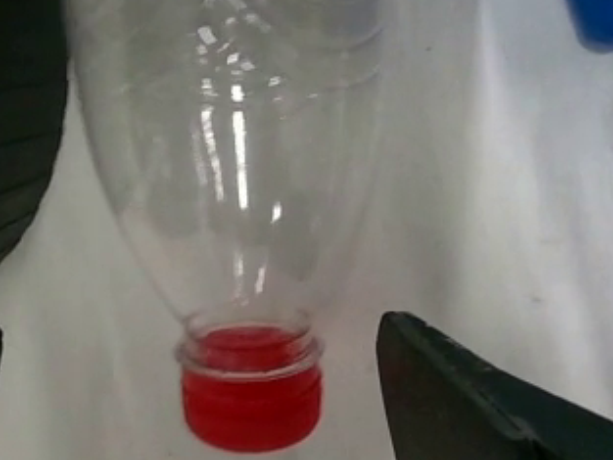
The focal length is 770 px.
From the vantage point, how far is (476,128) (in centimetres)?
17.2

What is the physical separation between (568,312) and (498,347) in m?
0.018

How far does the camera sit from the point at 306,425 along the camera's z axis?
16.3 cm

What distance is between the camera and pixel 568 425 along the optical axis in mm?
92

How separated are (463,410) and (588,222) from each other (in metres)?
0.081

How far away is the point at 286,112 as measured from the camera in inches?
5.66

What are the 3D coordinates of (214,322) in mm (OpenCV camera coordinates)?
(-20, 20, 162)

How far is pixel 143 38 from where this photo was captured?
0.136m

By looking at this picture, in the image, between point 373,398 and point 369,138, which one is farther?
point 373,398

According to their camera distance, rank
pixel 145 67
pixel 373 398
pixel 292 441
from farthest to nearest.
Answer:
pixel 373 398, pixel 292 441, pixel 145 67

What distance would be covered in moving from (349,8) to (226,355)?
72 mm

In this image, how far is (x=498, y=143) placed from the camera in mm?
171

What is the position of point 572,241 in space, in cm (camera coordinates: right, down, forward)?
(5.7, 0.3, 17.1)

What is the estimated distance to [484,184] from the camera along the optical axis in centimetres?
17.5

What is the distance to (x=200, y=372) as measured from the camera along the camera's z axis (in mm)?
158

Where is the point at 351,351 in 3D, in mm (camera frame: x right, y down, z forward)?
(11, 31, 196)

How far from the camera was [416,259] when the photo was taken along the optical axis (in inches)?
7.25

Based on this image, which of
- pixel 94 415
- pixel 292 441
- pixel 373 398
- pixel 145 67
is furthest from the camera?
pixel 94 415

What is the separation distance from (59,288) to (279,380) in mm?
100

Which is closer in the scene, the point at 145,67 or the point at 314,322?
the point at 145,67

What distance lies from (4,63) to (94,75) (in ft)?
0.148

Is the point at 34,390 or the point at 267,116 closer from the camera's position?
the point at 267,116
